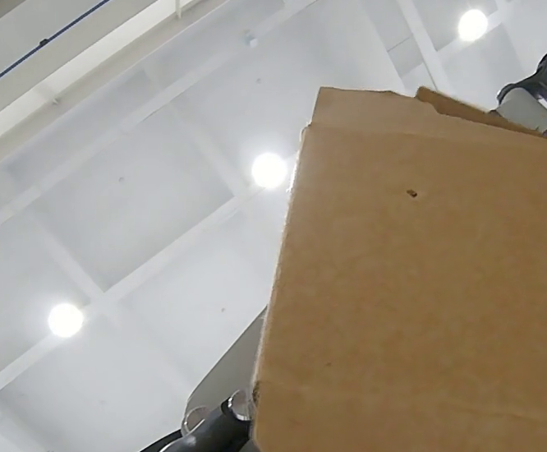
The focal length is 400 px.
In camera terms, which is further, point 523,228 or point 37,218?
point 37,218

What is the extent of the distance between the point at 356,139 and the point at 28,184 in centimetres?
416.4

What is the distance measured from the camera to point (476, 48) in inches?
140.41

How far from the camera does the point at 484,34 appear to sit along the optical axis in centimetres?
355.2

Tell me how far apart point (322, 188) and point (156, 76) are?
3829mm

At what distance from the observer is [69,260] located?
3.701 m

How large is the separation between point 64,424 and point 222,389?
4831 mm

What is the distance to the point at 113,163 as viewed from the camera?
365.5 cm

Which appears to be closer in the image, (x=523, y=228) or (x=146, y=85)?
(x=523, y=228)

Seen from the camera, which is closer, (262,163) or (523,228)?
(523,228)

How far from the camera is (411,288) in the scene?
0.208 ft

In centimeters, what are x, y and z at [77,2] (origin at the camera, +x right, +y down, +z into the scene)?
(-142.4, -160.0, 311.7)

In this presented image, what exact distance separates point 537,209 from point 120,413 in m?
4.642

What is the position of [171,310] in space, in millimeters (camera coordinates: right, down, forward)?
(-1036, 827, 3866)

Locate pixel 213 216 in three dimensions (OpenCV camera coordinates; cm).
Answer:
(-58.9, -7.6, 375.0)

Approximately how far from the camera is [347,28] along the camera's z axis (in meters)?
3.594

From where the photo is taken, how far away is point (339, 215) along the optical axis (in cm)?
7.6

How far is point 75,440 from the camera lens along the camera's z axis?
393.9cm

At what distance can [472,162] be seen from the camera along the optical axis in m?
0.085

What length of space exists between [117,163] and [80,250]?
861 millimetres

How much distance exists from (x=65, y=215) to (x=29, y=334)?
1213mm
